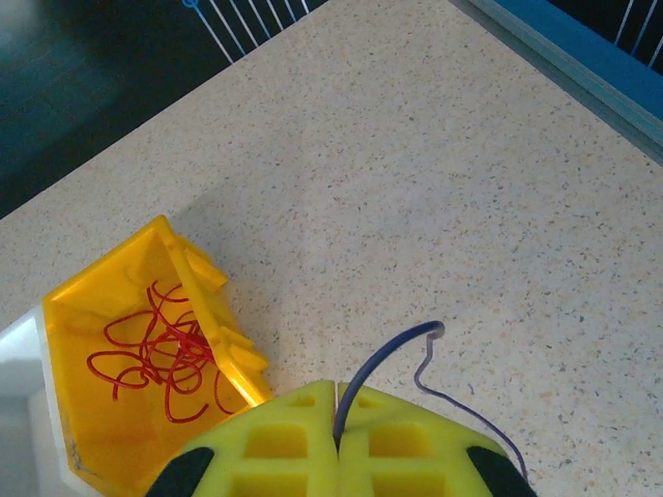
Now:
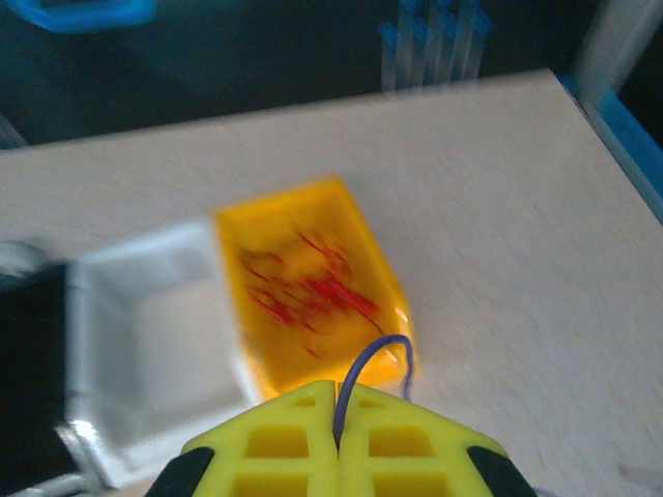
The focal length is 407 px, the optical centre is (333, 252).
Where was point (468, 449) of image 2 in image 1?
on the gripper
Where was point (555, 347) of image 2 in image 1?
[460, 260]
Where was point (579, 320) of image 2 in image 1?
[479, 219]
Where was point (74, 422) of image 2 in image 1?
out of view
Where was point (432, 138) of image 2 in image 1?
[284, 88]
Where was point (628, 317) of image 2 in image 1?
[530, 193]
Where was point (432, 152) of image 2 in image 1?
[288, 103]
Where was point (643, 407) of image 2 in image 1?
[567, 288]
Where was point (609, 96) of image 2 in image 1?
out of view
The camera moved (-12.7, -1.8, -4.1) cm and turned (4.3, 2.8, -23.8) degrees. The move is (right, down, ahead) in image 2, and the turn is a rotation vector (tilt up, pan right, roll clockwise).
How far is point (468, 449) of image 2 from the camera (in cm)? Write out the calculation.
In image 1: it moves with the camera, so can't triangulate
Depth ~ 6.2 cm
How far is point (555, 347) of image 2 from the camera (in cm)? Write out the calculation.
In image 1: (460, 260)
Lens distortion: small
Corrected for the turn = (460, 260) rotated by (-4.3, -2.8, 23.8) degrees = (420, 336)
Shift in x = 420 - 555 = -135 px
Pixels from centre = 420 - 333 = 87 px
Depth = (focal length * move right - pixels from centre * move ahead) / shift = (407 * (-12.7) - 87 * (-4.1)) / (-135) = (-5168.9 - (-356.7)) / (-135) = -4812.2 / (-135) = 35.6 cm
